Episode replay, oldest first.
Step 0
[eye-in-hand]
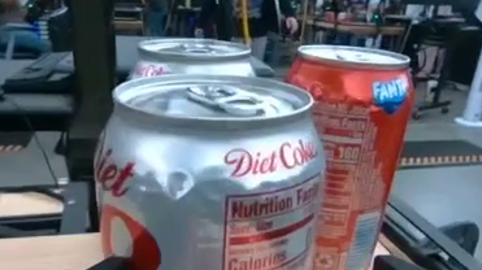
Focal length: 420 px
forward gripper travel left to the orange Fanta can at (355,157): 9.5 centimeters.
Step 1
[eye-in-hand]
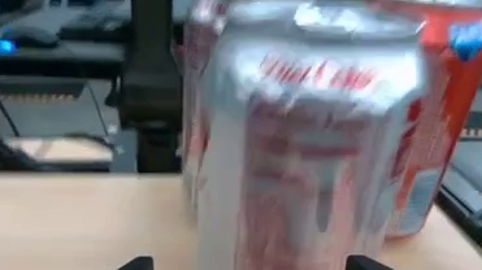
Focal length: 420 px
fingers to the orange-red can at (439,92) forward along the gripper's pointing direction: 8.7 centimeters.
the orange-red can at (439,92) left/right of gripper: Right.
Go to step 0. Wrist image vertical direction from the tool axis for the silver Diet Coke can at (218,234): Up.
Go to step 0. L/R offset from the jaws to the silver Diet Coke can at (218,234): Left by 1.0 centimeters.
